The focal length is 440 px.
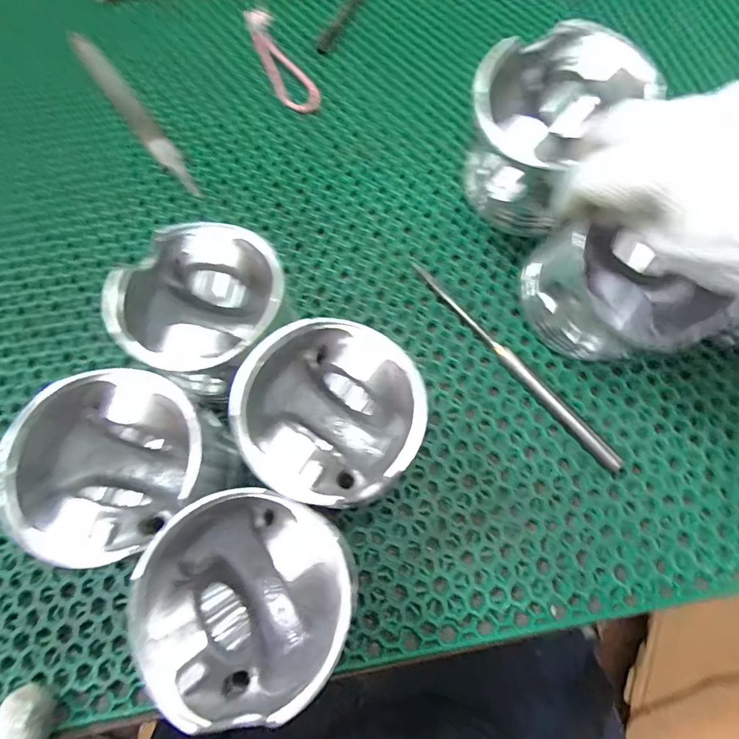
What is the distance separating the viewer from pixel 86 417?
0.741 ft

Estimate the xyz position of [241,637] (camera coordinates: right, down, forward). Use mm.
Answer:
(-59, 123, 201)

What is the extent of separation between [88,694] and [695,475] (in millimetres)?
360

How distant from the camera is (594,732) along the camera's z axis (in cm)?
34.8

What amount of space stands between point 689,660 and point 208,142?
0.84 meters

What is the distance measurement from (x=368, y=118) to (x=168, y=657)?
0.39 metres

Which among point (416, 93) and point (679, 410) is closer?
point (679, 410)

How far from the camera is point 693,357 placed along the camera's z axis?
0.944 feet

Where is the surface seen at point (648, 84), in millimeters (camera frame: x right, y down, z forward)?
(146, -149, 229)

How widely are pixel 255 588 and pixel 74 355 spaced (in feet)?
0.65

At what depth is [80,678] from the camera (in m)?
0.23

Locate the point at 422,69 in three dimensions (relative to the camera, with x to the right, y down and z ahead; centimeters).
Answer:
(4.8, -27.1, 39.5)

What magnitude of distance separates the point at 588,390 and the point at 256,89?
1.215 feet

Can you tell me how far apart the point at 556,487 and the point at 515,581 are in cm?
6.0

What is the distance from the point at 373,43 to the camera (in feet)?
1.33

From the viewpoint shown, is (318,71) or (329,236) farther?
(318,71)

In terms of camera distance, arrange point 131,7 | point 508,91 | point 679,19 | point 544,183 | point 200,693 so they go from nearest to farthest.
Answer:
point 200,693 → point 544,183 → point 508,91 → point 131,7 → point 679,19

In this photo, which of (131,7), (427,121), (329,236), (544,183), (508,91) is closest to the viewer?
(544,183)

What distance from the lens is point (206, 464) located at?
23.5 centimetres

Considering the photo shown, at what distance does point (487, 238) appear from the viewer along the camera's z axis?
1.069 ft

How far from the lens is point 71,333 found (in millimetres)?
305

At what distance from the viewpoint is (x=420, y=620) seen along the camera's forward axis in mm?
240
